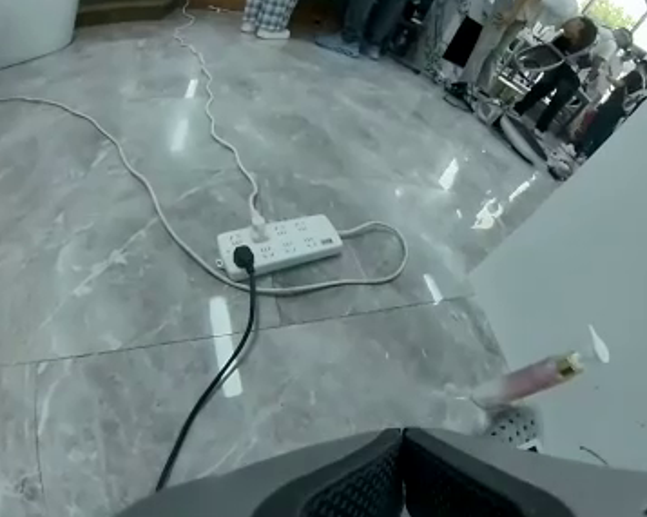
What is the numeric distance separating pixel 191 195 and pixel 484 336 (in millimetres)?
702

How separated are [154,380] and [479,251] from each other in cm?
78.8

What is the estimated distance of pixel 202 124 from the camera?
0.745m

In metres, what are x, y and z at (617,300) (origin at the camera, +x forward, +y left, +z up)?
(0.267, -0.453, -0.050)

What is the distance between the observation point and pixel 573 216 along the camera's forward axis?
351 millimetres

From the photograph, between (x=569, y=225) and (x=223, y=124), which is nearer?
(x=569, y=225)

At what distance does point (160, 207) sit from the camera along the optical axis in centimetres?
53.8

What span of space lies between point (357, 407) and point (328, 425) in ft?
0.176

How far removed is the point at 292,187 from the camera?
2.150 ft

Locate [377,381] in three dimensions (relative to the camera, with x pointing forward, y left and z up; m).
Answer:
(0.410, -0.083, -0.202)

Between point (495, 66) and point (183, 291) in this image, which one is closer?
point (183, 291)

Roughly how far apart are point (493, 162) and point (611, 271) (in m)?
1.119

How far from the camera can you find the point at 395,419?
0.373m

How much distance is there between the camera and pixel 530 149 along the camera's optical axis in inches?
55.95

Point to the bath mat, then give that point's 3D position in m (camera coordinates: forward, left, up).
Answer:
(510, 427), at (0.365, -0.336, -0.315)

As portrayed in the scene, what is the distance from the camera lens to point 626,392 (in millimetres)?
226

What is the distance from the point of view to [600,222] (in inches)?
11.88
